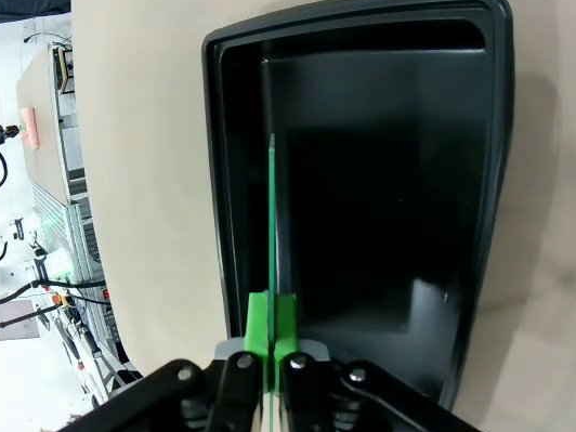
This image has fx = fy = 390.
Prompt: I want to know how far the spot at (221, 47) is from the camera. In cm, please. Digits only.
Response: 16.7

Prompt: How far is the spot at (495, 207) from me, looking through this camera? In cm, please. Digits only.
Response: 9.7

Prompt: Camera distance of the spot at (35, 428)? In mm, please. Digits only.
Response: 2418

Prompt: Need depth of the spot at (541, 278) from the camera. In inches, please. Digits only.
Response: 4.6

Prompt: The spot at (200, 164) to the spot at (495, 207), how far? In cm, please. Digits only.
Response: 19.5

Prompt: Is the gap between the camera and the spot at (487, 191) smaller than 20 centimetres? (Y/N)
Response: Y

